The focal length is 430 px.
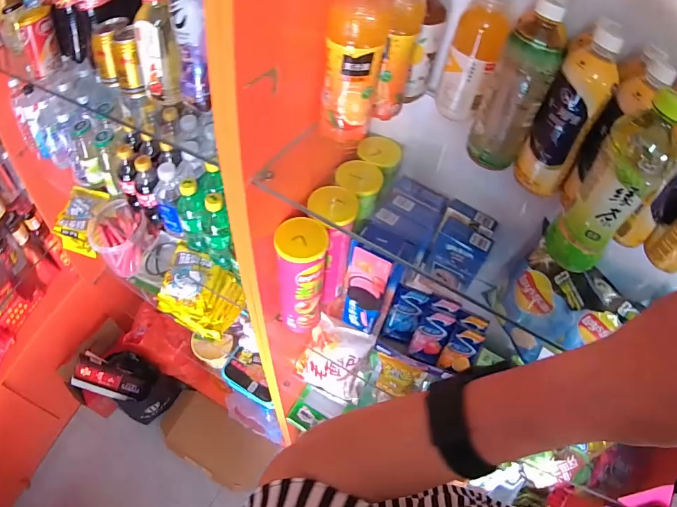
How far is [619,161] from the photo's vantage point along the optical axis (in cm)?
29.9

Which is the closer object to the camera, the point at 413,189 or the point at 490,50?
the point at 490,50

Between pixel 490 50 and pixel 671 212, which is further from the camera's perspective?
pixel 490 50

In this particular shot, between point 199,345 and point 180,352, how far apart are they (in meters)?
0.312

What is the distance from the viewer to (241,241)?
51.9 centimetres

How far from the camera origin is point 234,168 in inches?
16.55

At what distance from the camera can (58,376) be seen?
1461 millimetres

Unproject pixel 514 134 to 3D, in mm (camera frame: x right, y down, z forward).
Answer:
(197, -138, 444)

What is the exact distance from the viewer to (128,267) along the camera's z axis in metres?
1.094

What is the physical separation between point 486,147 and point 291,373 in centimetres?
76.1

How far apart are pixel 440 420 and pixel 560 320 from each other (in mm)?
470

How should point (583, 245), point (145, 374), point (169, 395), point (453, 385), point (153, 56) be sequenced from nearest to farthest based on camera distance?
point (453, 385) < point (583, 245) < point (153, 56) < point (145, 374) < point (169, 395)

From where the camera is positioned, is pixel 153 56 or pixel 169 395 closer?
pixel 153 56

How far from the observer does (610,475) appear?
0.737 metres

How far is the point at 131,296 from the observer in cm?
154.7

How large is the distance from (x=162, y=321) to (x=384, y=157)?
4.319ft

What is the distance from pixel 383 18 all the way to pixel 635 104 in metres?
0.267

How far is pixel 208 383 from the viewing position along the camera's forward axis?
1604 millimetres

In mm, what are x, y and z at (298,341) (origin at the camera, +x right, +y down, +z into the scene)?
(-96, 205, 986)

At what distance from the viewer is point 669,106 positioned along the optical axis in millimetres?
253

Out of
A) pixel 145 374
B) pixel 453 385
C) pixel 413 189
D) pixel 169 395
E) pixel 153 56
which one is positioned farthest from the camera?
pixel 169 395

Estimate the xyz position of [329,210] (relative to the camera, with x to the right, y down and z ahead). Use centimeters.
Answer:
(-1.2, -5.8, 57.8)

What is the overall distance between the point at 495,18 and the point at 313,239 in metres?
0.360
